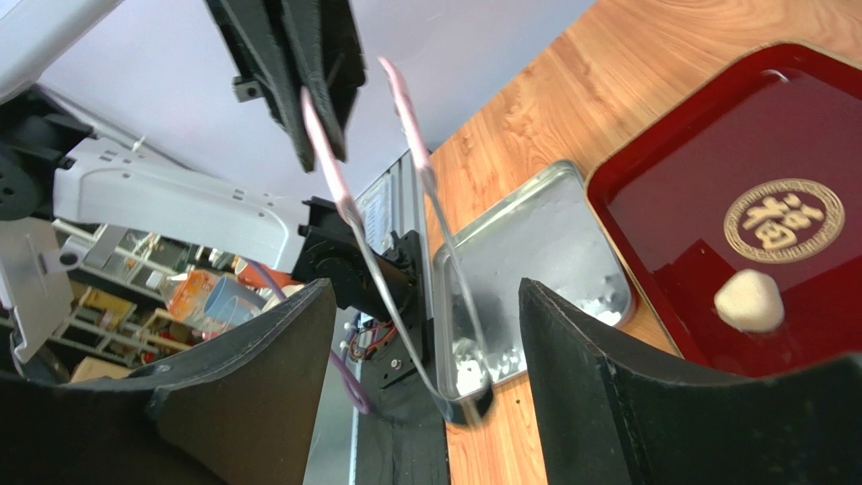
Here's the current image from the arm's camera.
**Question:** If the gripper must move toward the gold emblem, should it shift left or right in this view?
**Answer:** right

**Question:** Cutting the print down the middle and keeping only the left piece, would you still have most of the gold emblem?
**Answer:** no

**Question:** To bring the red tray near x=758, y=140 to the middle of the view, should the image content be dragged right or left?
**Answer:** left

